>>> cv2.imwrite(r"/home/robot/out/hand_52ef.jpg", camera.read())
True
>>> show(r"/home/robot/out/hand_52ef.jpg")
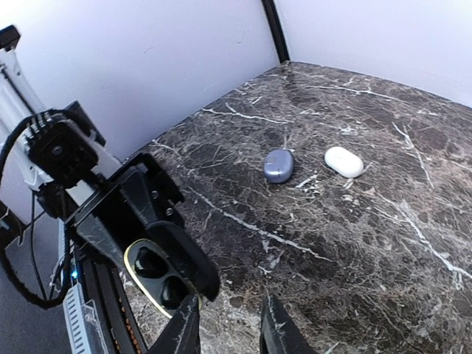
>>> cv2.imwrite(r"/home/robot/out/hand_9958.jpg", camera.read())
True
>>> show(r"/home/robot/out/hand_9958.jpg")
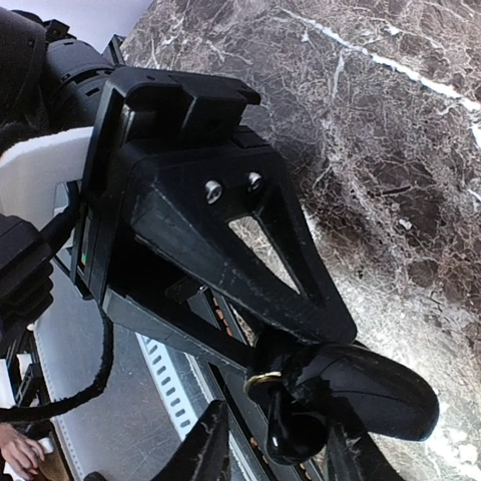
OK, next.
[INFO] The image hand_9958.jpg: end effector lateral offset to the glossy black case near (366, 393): right by 23 mm
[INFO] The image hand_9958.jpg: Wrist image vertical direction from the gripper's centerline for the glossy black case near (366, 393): up
